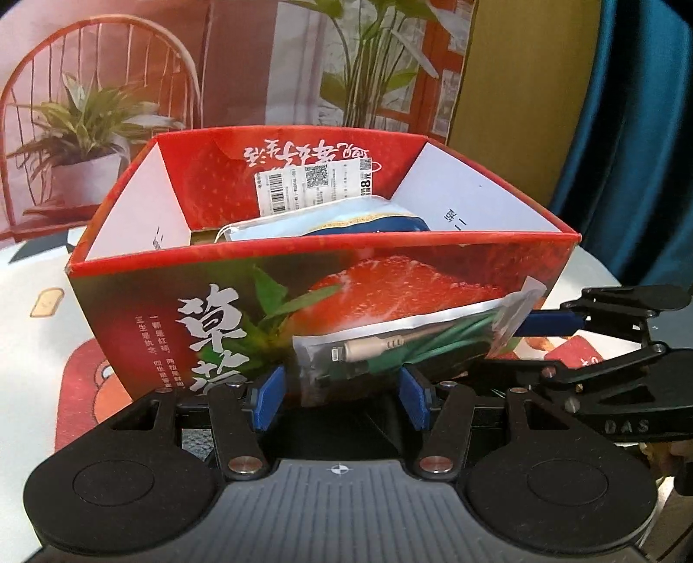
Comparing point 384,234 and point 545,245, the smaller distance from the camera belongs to point 384,234.
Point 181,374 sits 0.144 m from the camera.
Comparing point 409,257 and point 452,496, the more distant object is point 409,257.
